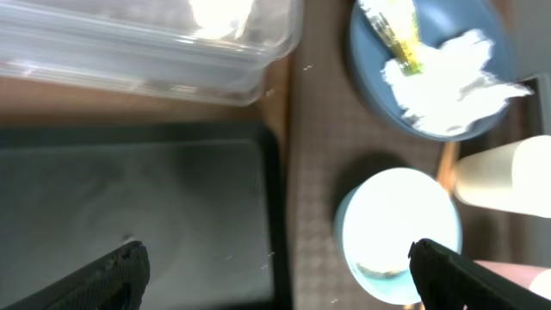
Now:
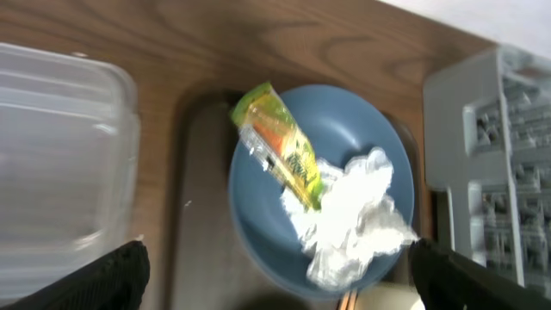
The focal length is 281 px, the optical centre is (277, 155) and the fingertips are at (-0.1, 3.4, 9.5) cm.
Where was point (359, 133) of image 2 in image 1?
[455, 18]
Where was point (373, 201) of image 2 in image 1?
[470, 76]
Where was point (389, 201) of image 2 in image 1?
[486, 77]
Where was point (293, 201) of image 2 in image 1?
[395, 68]
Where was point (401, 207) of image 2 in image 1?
[503, 78]
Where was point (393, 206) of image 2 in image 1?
[493, 79]
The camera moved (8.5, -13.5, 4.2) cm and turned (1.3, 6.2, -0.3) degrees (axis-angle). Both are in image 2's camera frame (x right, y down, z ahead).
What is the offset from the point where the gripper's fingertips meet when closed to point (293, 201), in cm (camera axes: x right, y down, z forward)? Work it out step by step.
In image 1: (395, 68)
Lens distortion: small
Corrected for the turn = (395, 68) rotated by (-1.3, -6.2, 0.3) degrees = (360, 79)
Shift in y = 79 − 201 = -122 px
Pixels from centre = 79 − 155 = -76 px
Depth = (focal length × move down − pixels from centre × move ahead) / shift = (281 × (-13.5) − (-76) × 4.2) / (-122) = (-3793.5 − (-319.2)) / (-122) = -3474.3 / (-122) = 28.5 cm
Right of the camera = (x − centre x) × depth / focal length = (293 − 277) × 28.5 / 281 = 1.6 cm
Down from the camera = (y − centre y) × depth / focal length = (201 − 155) × 28.5 / 281 = 4.7 cm
Offset = (right, down, depth) − fingertips = (1.6, 4.7, 28.5) − (-0.1, 3.4, 9.5) = (1.7, 1.3, 19.0) cm
Between the fingers? no
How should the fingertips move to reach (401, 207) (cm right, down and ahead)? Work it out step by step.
In image 1: (503, 78)
Lens distortion: small
Corrected for the turn = (503, 78) rotated by (-1.3, -6.2, 0.3) degrees = (456, 91)
Shift in y = 91 − 207 = -116 px
Pixels from centre = 91 − 155 = -64 px
Depth = (focal length × move down − pixels from centre × move ahead) / shift = (281 × (-13.5) − (-64) × 4.2) / (-116) = (-3793.5 − (-268.8)) / (-116) = -3524.7 / (-116) = 30.4 cm
Right of the camera ≈ 13.5 cm
Down from the camera ≈ 5.7 cm
Offset = (right, down, depth) − fingertips = (13.5, 5.7, 30.4) − (-0.1, 3.4, 9.5) = (13.6, 2.3, 20.9) cm
Between the fingers? no
